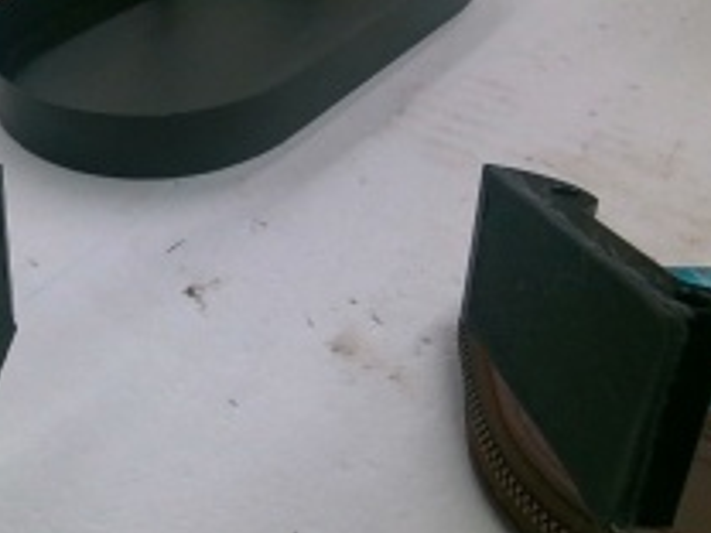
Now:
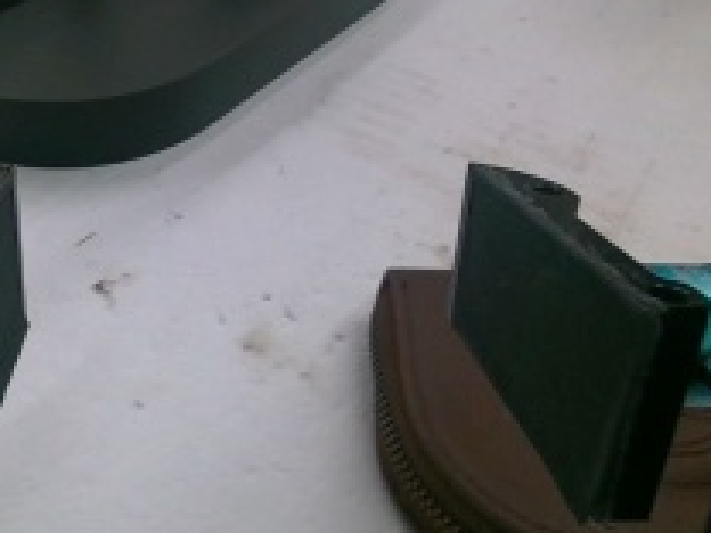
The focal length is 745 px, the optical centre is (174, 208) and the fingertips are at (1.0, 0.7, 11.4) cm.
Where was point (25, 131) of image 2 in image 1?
[112, 143]
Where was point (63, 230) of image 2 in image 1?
[153, 238]
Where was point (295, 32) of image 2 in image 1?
[370, 44]
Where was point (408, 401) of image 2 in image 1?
[501, 401]
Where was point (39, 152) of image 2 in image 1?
[125, 163]
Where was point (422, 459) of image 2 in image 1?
[517, 456]
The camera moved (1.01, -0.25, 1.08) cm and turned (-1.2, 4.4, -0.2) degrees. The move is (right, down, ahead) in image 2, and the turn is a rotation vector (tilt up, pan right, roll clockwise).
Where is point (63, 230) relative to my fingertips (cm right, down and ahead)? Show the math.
Same point in image 1: (153, 238)
Lens distortion: small
Without the rotation = (153, 238) rotated by (1.2, -4.4, 0.2) degrees = (95, 222)
Parallax in x = 95 - 63 = 32 px
Pixels from centre = 95 - 174 = -79 px
Depth = (focal length * move right - pixels from centre * move ahead) / parallax = (745 * 1.01 - (-79) * 1.08) / 32 = (752.45 - (-85.32)) / 32 = 837.77 / 32 = 26.2 cm
Right of the camera = (x - centre x) * depth / focal length = (63 - 174) * 26.2 / 745 = -3.9 cm
Down from the camera = (y - centre y) * depth / focal length = (230 - 208) * 26.2 / 745 = 0.8 cm
Offset = (right, down, depth) - fingertips = (-3.9, 0.8, 26.2) - (1.0, 0.7, 11.4) = (-4.9, 0.1, 14.8) cm
Would closing now pinch that exact spot? no
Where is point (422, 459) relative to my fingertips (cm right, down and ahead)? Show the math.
Same point in image 1: (517, 456)
Lens distortion: small
Without the rotation = (517, 456) rotated by (1.2, -4.4, 0.2) degrees = (447, 432)
Parallax in y = 432 - 459 = -27 px
Pixels from centre = 432 - 208 = 224 px
Depth = (focal length * move down - pixels from centre * move ahead) / parallax = (745 * (-0.25) - 224 * 1.08) / (-27) = (-186.25 - 241.92) / (-27) = -428.17 / (-27) = 15.9 cm
Right of the camera = (x - centre x) * depth / focal length = (422 - 174) * 15.9 / 745 = 5.3 cm
Down from the camera = (y - centre y) * depth / focal length = (459 - 208) * 15.9 / 745 = 5.4 cm
Offset = (right, down, depth) - fingertips = (5.3, 5.4, 15.9) - (1.0, 0.7, 11.4) = (4.3, 4.7, 4.5) cm
Would closing now pinch that exact spot? no
